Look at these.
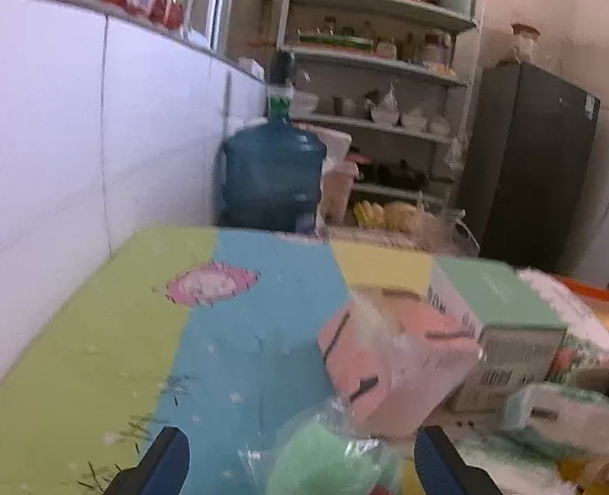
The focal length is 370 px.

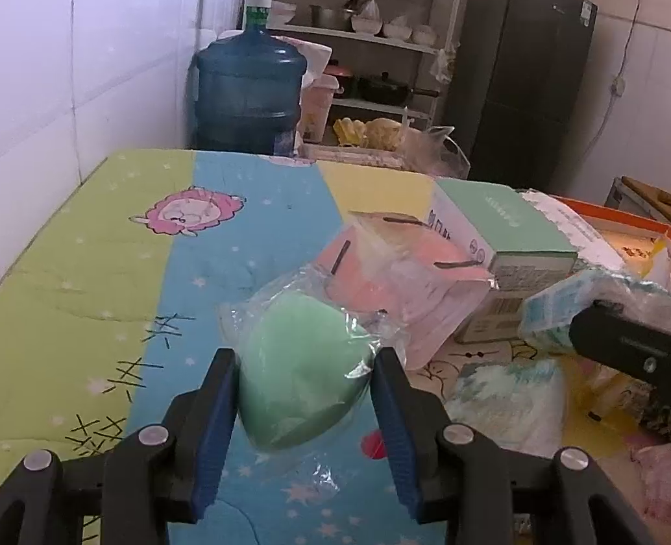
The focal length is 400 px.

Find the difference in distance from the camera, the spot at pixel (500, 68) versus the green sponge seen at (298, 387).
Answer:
roughly 151.3 cm
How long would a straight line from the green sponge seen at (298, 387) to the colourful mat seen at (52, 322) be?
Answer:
roughly 16.9 cm
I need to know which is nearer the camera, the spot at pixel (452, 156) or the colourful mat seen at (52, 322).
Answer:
the colourful mat seen at (52, 322)
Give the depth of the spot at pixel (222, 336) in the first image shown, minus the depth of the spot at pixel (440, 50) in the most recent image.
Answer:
-144.2 cm
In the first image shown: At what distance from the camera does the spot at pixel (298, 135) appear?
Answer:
roughly 93.5 cm
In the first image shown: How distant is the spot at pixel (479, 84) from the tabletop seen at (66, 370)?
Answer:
roughly 243.3 cm
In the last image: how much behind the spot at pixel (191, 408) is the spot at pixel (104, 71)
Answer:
roughly 25.0 cm
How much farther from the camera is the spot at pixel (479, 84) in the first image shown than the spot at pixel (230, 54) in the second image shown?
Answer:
120.3 cm
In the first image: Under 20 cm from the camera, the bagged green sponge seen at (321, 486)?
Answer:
yep
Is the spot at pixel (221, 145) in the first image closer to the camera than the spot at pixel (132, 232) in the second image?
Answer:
nope
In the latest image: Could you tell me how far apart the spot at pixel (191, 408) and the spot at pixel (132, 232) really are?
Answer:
roughly 22.2 cm
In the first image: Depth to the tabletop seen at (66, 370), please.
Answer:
roughly 19.8 cm
